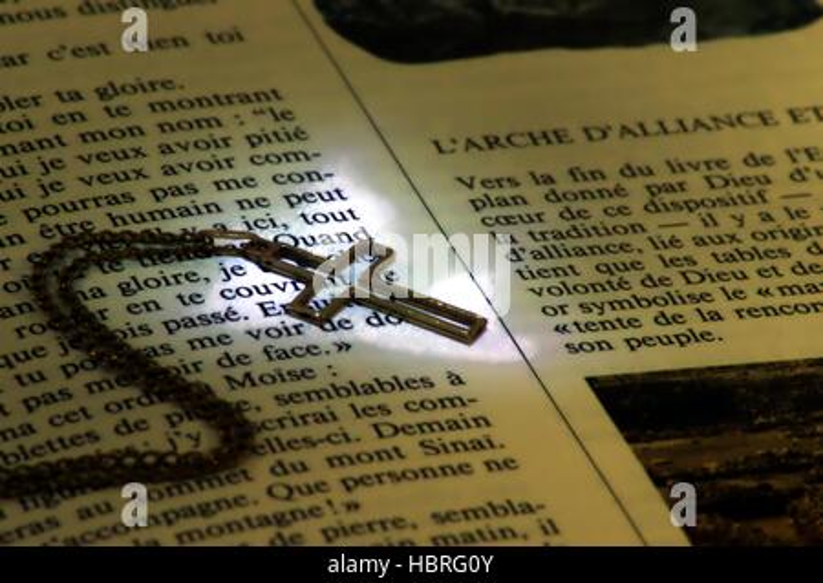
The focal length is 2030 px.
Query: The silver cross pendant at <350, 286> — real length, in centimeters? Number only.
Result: 3.3
